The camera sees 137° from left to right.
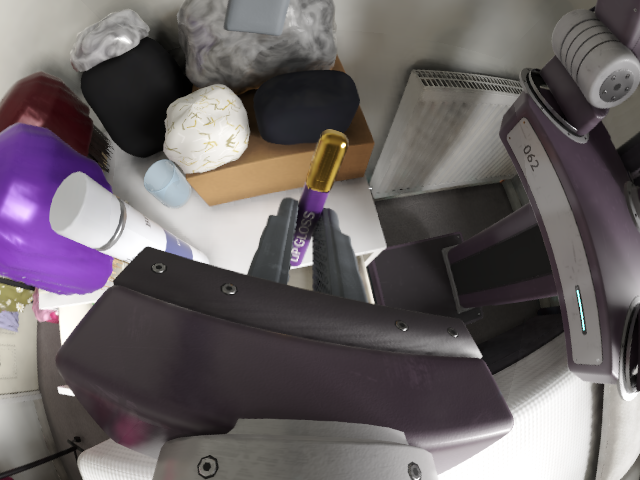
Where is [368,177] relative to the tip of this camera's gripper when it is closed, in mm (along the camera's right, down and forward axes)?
(214, -249, 909)

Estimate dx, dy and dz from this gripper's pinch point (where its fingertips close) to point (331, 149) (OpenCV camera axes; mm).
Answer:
(16, -34, -47)

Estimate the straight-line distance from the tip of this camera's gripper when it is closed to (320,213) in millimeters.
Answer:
16

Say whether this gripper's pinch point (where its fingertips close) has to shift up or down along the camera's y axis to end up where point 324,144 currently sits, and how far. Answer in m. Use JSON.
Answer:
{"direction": "up", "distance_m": 0.037}

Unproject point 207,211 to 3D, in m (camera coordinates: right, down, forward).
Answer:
(-0.191, -0.048, 0.425)

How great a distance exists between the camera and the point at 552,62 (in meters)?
0.226

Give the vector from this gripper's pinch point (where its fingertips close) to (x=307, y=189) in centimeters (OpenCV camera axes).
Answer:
(0.2, -1.6, -2.6)

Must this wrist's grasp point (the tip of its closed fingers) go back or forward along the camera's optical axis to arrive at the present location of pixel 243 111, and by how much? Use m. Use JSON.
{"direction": "forward", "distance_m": 0.117}

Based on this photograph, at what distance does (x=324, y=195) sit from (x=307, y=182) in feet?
0.043

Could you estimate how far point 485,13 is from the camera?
36.2 centimetres

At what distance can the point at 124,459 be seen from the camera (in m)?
0.409

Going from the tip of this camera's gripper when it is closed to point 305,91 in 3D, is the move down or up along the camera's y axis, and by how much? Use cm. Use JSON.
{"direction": "up", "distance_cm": 16.1}

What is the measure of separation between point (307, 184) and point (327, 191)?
0.50 inches

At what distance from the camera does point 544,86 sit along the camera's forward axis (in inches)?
23.02

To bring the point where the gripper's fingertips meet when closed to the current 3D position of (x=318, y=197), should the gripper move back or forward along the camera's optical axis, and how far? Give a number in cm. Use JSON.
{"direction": "back", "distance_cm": 2.4}

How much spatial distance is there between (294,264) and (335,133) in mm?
104

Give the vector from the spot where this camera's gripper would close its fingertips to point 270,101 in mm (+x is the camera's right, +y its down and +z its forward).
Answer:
(-49, -150, 100)

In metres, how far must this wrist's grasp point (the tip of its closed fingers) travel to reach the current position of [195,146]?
0.183

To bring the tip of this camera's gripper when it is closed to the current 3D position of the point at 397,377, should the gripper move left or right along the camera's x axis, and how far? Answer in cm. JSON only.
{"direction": "right", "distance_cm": 2.8}

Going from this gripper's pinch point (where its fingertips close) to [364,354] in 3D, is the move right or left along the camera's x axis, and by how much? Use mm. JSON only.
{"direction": "right", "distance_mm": 21}
